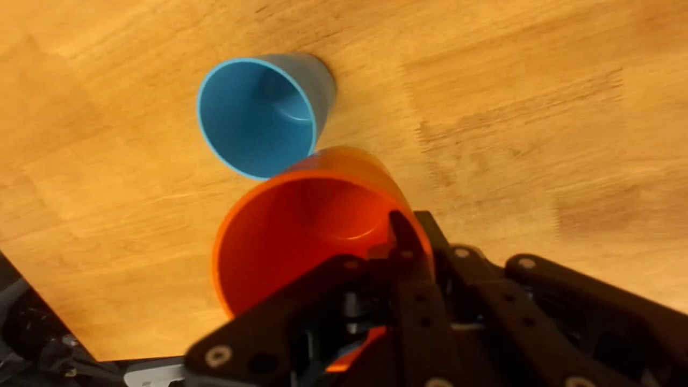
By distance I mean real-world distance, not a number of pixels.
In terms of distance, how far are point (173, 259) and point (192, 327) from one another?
10.8cm

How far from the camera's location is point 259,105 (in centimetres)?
30.5

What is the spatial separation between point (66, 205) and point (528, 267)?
492 millimetres

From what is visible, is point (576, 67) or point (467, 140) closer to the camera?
point (576, 67)

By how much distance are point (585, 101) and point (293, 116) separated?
208mm

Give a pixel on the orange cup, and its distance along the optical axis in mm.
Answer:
(301, 226), 214 mm

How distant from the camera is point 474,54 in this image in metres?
0.26

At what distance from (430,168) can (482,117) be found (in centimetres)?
5.5

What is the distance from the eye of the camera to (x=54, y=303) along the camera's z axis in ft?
1.81

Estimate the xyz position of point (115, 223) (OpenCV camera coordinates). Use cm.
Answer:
(-25.4, 3.1, 43.7)

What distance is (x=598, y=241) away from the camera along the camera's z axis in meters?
0.30

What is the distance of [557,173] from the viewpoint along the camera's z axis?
28.6 cm

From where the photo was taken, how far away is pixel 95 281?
0.50 m

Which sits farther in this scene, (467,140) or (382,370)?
(467,140)

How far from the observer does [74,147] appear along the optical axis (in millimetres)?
397

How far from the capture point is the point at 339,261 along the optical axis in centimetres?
12.0

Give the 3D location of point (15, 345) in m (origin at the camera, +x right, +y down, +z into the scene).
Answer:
(-1.506, 0.684, 1.804)

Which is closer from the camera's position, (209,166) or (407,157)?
(407,157)
